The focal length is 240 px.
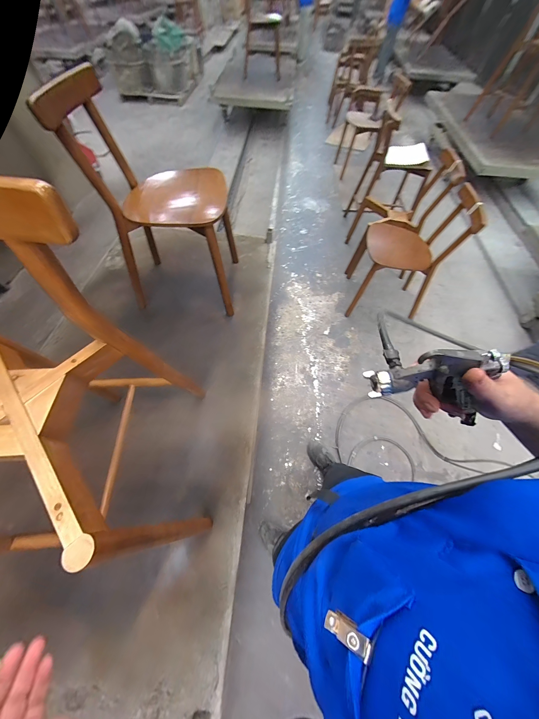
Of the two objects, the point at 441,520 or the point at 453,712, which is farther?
the point at 441,520

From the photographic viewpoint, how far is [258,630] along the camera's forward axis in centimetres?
104.9

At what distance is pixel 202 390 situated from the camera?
3.396 ft

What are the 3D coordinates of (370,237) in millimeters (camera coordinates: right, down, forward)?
(619, -749, 1457)

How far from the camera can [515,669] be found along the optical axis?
124mm

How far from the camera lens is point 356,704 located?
0.171m

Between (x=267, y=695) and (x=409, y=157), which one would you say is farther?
(x=409, y=157)

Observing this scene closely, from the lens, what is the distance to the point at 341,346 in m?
1.792

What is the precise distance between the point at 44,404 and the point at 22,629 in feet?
2.504

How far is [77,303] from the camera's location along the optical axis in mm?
397

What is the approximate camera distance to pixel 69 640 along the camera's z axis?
68.1cm

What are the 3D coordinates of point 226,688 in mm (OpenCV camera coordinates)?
(-168, 1289, 935)

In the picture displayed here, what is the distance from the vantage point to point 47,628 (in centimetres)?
67.5

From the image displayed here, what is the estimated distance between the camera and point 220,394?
1061 mm

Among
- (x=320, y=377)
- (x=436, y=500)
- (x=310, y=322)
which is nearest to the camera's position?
(x=436, y=500)

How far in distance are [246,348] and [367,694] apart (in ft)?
3.549

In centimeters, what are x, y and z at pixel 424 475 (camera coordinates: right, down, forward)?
(87.8, 65.9, 135.1)

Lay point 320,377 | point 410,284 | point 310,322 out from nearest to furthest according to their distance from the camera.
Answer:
1. point 320,377
2. point 310,322
3. point 410,284

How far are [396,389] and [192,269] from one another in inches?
58.90

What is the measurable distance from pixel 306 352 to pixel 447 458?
1.004 meters

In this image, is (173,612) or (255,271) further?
(255,271)

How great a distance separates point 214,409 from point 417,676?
3.098 feet

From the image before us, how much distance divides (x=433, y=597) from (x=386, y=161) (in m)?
2.797
